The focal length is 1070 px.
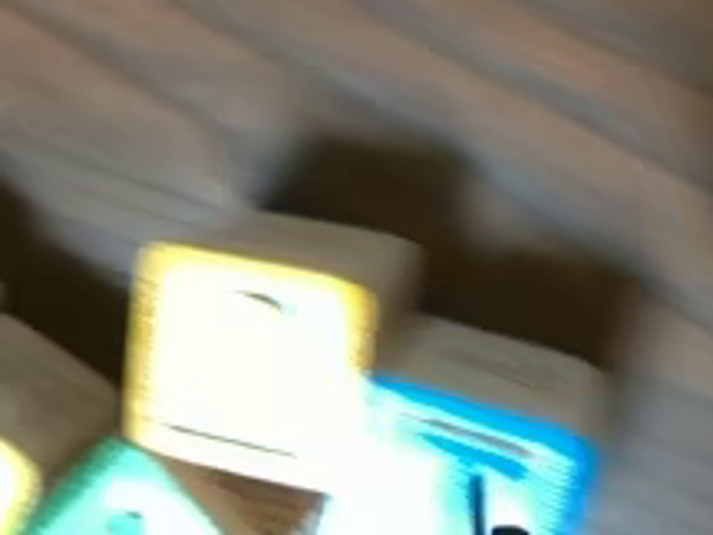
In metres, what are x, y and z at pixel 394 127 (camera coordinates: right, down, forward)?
(0.006, -0.021, 0.163)

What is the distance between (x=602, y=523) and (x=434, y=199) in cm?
5.7

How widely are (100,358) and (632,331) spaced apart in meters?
0.089

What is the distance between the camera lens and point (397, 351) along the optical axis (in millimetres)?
151

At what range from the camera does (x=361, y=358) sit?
0.140m

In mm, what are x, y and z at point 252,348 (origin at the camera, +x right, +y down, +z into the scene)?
(-14, 11, 143)

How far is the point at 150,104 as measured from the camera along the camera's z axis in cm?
17.3

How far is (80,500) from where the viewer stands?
6.12 inches

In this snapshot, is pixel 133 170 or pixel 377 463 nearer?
pixel 377 463

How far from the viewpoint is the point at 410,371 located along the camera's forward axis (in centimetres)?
14.6

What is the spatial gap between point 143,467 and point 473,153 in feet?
0.215

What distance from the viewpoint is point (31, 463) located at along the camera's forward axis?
157 millimetres

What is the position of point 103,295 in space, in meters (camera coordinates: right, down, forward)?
(-0.042, 0.005, 0.183)

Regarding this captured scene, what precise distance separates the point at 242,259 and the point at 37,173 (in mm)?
57

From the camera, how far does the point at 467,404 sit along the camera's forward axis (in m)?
0.137

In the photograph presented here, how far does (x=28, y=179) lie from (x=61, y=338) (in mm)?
28

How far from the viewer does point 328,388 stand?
0.464ft

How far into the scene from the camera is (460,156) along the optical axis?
0.161 meters

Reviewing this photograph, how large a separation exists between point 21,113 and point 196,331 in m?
0.059
